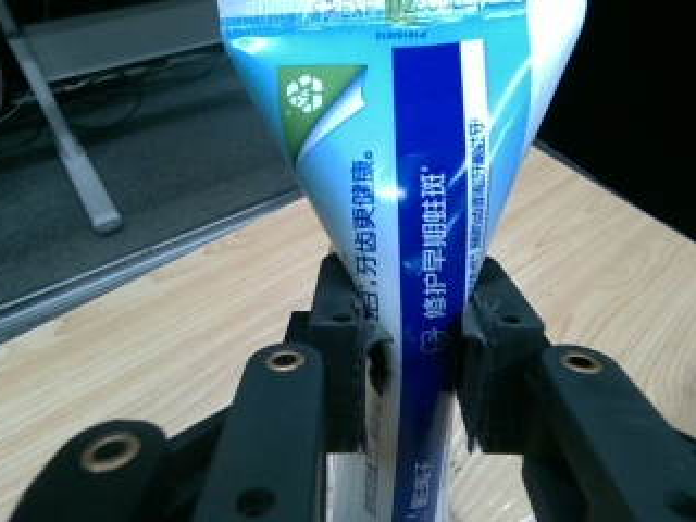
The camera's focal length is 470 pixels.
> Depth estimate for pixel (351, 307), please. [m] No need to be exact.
0.08 m, roughly.
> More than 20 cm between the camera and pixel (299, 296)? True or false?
True.
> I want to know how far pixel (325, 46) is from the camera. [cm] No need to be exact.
Approximately 8 cm.
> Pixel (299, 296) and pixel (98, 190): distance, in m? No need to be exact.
Roughly 1.15 m.
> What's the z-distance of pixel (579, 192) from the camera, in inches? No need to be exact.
18 in, roughly.
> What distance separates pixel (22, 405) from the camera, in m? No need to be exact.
I'd estimate 0.31 m.
